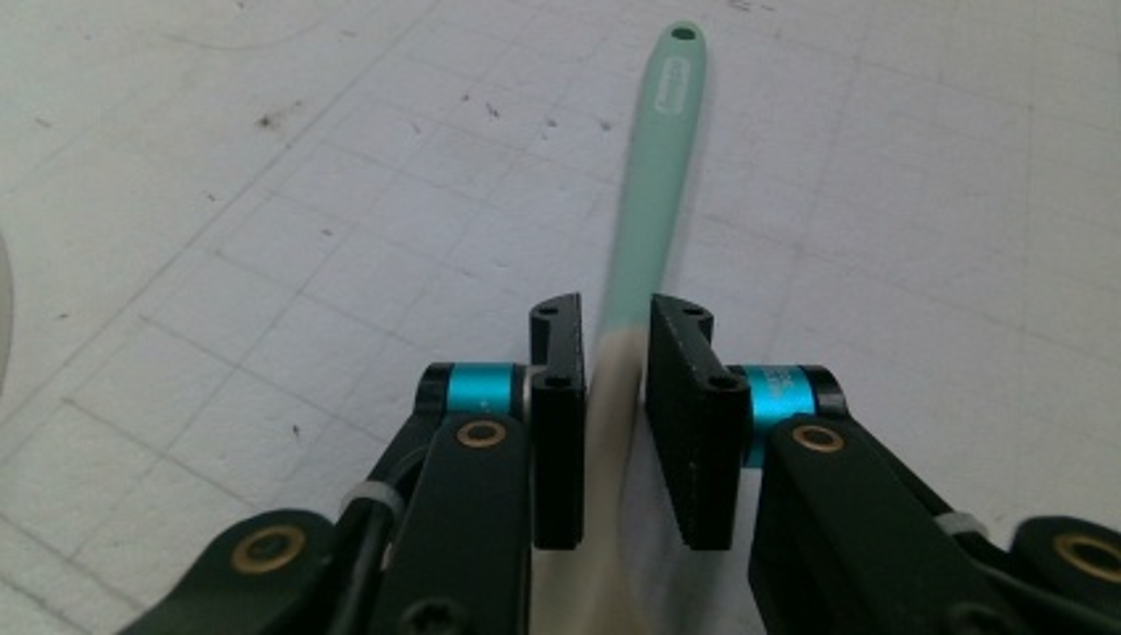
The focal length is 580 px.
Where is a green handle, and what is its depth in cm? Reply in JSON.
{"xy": [667, 112], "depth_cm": 15.1}
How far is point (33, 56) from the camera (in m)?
0.16
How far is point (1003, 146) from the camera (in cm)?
15.3
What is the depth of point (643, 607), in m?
0.09
